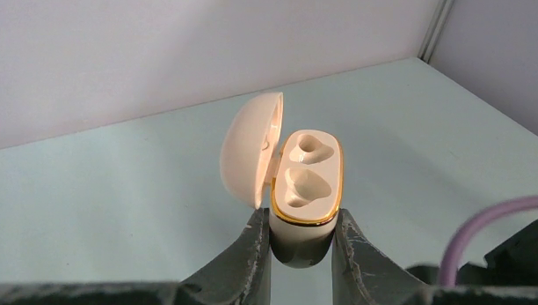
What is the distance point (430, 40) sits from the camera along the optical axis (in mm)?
975

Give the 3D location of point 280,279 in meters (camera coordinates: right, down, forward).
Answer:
(0.015, 0.154, 0.451)

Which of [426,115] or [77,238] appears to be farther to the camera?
[426,115]

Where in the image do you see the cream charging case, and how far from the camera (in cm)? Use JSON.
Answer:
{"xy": [307, 194], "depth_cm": 13.1}

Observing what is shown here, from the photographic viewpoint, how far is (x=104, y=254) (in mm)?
460

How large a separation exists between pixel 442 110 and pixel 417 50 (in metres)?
0.26

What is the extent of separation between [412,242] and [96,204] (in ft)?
1.41

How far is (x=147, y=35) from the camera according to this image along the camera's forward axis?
0.59 meters

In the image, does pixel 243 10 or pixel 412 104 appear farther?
pixel 412 104

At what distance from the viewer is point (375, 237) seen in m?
0.51

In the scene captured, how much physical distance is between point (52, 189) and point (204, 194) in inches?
7.62

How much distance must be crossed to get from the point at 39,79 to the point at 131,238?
259mm

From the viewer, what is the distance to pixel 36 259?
447 millimetres

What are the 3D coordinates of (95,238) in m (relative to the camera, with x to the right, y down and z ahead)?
(-0.207, 0.104, 0.475)

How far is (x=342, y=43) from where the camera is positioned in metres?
0.82

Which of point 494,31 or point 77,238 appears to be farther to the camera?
point 494,31

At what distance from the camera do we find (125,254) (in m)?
0.46

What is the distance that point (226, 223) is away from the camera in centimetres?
50.9
